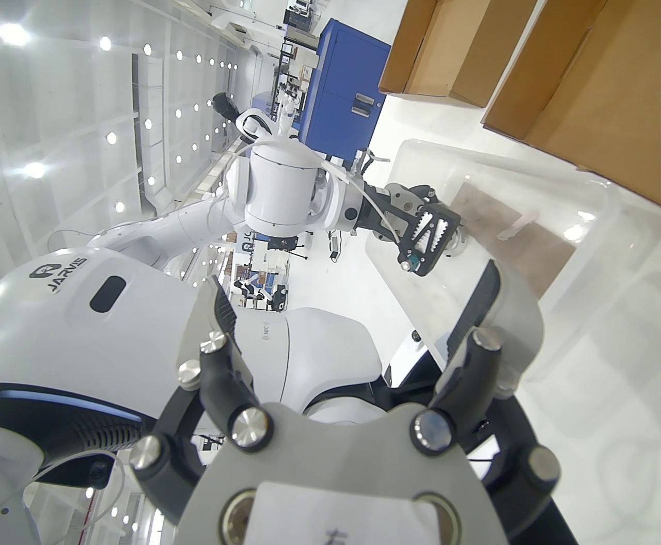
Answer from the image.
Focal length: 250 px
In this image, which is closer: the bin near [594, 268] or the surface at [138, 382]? the bin near [594, 268]
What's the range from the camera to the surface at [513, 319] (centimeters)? 7.7 cm
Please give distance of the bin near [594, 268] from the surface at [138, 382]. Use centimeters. 50.5 cm
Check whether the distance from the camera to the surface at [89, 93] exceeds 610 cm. nope
